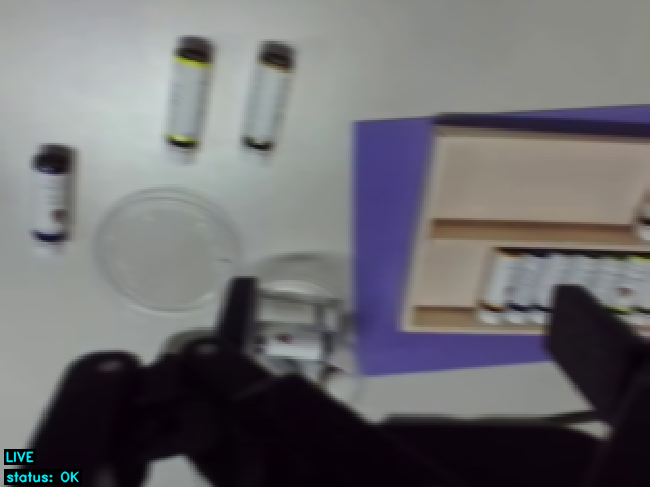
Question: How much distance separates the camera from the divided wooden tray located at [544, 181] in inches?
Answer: 18 in.

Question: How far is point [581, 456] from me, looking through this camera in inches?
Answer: 4 in.

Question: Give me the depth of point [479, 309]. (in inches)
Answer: 20 in.

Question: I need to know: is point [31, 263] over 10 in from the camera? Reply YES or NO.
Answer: YES.

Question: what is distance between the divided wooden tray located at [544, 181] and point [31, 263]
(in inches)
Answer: 17 in.

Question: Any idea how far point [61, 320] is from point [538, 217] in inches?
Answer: 17 in.

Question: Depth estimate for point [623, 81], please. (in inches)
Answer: 17 in.

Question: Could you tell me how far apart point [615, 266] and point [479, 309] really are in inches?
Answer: 5 in.

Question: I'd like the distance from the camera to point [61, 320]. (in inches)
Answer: 18 in.

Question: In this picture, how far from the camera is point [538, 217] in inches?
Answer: 19 in.

